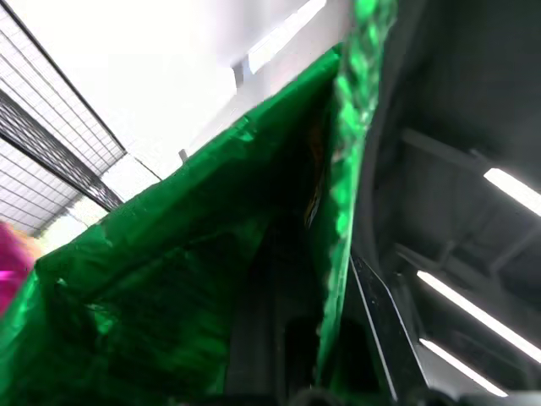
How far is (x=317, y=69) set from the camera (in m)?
0.062

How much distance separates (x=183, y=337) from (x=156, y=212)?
0.044 meters

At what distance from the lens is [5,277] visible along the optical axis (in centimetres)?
26.4

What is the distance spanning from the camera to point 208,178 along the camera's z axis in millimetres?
68

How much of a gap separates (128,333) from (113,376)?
11 millimetres

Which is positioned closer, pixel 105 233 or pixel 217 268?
pixel 105 233

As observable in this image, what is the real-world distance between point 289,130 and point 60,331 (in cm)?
6.8

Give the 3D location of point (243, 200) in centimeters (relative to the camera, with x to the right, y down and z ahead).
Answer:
(-0.6, -0.1, 8.1)

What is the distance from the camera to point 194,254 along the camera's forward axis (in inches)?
3.48

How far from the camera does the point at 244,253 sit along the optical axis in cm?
9.4

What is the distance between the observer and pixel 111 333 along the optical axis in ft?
0.277

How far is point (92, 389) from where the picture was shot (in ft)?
0.261

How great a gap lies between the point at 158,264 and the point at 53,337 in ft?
0.089

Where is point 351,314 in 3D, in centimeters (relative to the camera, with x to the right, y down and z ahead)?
(1.5, 2.1, 6.2)

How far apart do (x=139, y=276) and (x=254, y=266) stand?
33 mm

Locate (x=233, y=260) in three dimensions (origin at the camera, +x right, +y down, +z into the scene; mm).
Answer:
(-10, 16, 95)

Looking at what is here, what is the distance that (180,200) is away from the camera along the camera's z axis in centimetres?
7.0

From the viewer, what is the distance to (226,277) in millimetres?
95

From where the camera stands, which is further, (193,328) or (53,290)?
(193,328)

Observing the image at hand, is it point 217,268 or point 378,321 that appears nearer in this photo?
point 378,321
